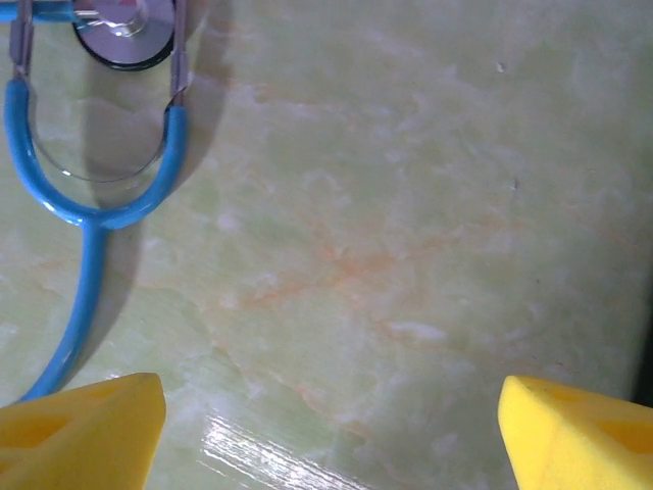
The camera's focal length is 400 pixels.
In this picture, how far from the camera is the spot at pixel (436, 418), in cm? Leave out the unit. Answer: 20.5
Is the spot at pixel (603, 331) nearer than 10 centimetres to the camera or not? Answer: nope
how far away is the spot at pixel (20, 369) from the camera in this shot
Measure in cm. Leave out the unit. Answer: 17.5
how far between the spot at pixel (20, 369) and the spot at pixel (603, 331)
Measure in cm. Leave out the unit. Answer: 28.9
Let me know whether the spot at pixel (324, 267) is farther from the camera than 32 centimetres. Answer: nope
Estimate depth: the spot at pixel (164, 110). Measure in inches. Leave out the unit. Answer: 7.1
